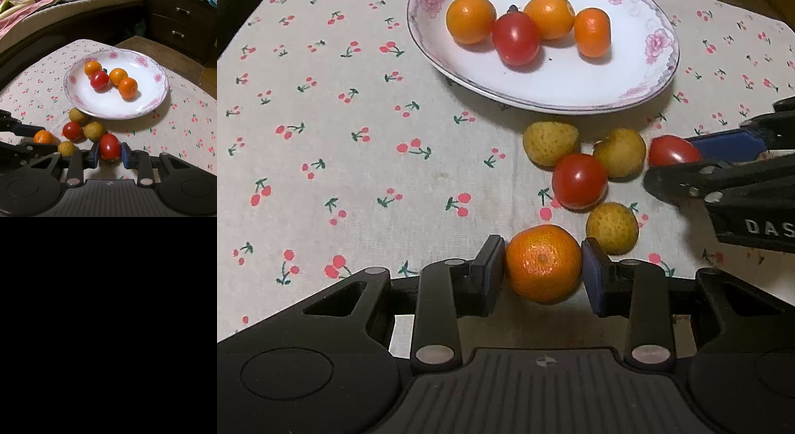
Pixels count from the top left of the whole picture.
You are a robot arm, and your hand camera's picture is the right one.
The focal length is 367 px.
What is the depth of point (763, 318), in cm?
6.5
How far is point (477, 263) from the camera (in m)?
0.116
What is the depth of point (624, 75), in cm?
24.2
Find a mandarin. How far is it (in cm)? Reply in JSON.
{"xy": [541, 266], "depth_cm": 13.8}
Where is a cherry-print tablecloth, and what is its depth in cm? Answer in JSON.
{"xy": [317, 136], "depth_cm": 18.1}
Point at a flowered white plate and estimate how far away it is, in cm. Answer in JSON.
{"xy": [659, 47], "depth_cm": 24.2}
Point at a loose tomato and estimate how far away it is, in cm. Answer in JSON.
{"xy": [578, 180], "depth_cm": 17.7}
